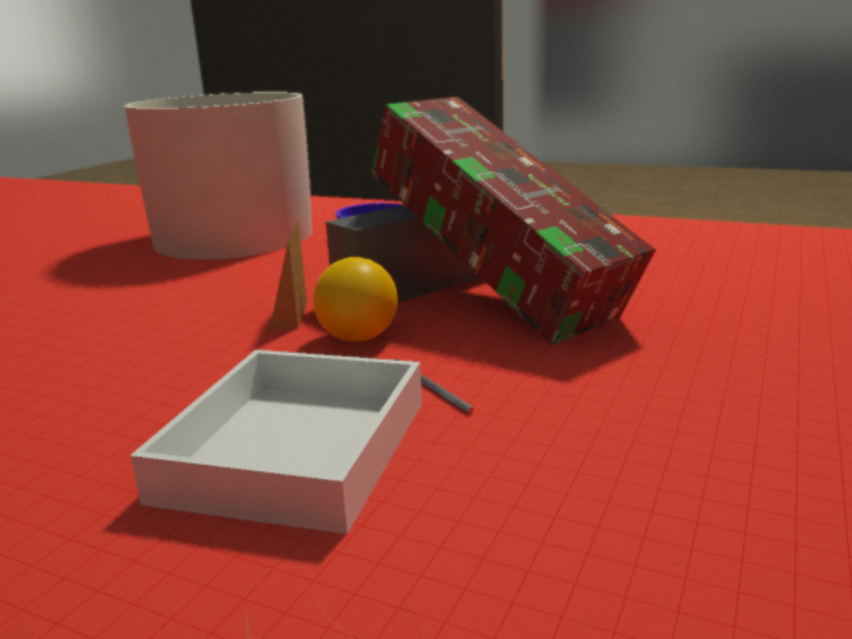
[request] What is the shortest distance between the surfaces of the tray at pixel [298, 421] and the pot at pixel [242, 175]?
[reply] 229 millimeters.
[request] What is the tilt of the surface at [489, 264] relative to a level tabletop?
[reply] 90 deg.
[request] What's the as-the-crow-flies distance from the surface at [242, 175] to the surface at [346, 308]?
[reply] 210 millimeters.
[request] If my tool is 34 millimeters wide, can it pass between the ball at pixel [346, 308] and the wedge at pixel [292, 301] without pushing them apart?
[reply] No.
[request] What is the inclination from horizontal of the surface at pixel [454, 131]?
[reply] 25 deg.
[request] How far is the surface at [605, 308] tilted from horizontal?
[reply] 65 deg.
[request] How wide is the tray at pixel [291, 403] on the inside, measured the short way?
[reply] 70 millimeters.
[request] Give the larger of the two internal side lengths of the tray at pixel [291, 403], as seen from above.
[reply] 83 millimeters.
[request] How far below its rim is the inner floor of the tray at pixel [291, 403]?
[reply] 17 millimeters.
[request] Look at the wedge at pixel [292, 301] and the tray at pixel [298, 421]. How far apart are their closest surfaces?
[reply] 74 millimeters.
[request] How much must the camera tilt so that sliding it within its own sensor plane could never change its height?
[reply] 69 deg.
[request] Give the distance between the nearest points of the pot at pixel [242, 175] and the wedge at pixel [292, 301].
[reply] 118 millimeters.
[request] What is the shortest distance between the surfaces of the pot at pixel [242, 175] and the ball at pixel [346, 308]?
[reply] 169 millimeters.
